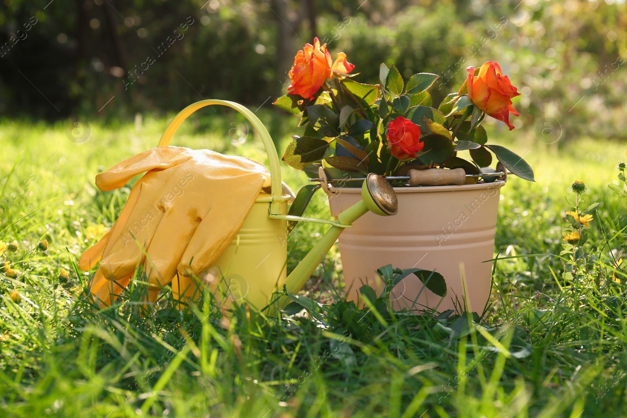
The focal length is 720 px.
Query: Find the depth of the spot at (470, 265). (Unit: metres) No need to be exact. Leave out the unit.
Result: 0.82
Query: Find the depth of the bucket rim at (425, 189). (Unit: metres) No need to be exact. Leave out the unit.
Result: 0.79
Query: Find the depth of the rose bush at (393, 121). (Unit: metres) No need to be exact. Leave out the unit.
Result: 0.79
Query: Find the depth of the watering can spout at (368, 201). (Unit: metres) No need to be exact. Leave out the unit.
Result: 0.76
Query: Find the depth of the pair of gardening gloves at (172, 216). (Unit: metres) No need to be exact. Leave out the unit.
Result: 0.81
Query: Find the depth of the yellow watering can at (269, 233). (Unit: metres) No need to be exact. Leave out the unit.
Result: 0.83
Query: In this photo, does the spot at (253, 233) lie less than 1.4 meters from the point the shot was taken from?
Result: Yes.
